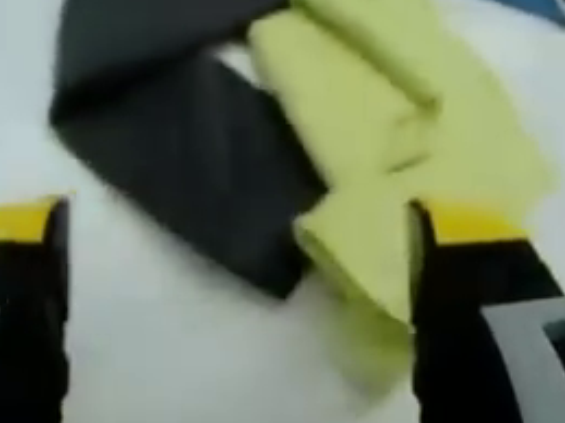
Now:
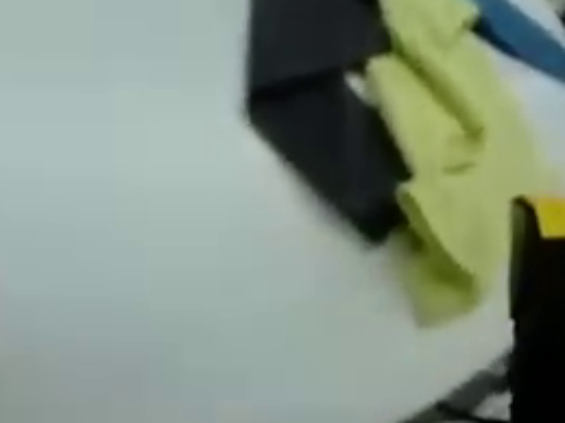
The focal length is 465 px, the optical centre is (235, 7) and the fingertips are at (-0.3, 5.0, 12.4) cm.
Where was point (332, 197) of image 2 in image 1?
[201, 243]
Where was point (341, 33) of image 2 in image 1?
out of view
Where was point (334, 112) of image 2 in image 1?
[192, 111]
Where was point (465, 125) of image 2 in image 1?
[413, 97]
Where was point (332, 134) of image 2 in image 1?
[190, 145]
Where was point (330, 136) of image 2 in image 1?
[187, 149]
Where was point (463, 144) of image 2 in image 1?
[413, 127]
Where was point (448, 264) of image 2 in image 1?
[383, 317]
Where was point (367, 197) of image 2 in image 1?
[260, 235]
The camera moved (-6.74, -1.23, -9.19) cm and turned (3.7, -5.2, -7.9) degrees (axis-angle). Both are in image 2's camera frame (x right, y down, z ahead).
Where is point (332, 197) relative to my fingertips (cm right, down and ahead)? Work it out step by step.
Same point in image 1: (201, 243)
Lens distortion: too large to triangulate
Depth by eye ≈ 24.1 cm
Right of the camera ≈ 5.4 cm
Down from the camera ≈ 10.6 cm
Offset = (right, down, depth) − fingertips = (5.4, 10.6, 24.1) − (-0.3, 5.0, 12.4) = (5.7, 5.6, 11.7) cm
If I closed now, would that point be between the fingertips? no
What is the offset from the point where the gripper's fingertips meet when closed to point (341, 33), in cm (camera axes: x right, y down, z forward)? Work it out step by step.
Same point in image 1: out of view, so can't triangulate
Depth by eye ≈ 32.8 cm
Right of the camera = (x − centre x) × depth ÷ focal length = (341 − 235) × 32.8 ÷ 465 = 7.5 cm
Down from the camera = (y − centre y) × depth ÷ focal length = (33 − 7) × 32.8 ÷ 465 = 1.8 cm
Offset = (right, down, depth) − fingertips = (7.5, 1.8, 32.8) − (-0.3, 5.0, 12.4) = (7.8, -3.2, 20.4) cm
If I closed now, would that point be between the fingertips? no
